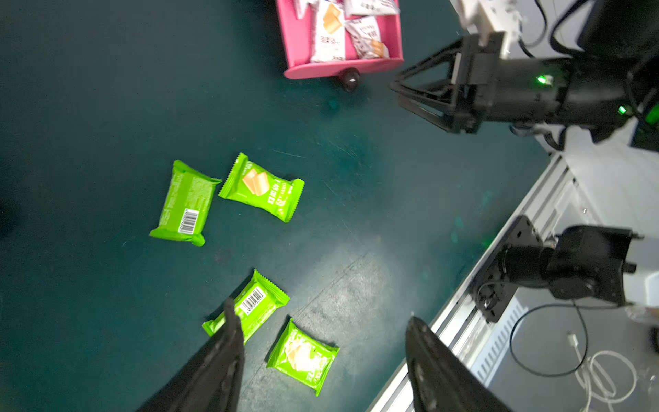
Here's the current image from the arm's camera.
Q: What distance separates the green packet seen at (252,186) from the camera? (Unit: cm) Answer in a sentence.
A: Measured from the camera, the green packet seen at (252,186) is 27.3cm away.
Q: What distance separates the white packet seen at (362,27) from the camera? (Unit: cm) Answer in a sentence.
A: Measured from the camera, the white packet seen at (362,27) is 30.7cm away.
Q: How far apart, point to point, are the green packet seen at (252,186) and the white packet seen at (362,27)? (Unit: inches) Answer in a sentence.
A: The estimated distance from the white packet seen at (362,27) to the green packet seen at (252,186) is 9.6in.
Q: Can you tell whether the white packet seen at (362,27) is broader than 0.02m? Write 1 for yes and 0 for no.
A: 1
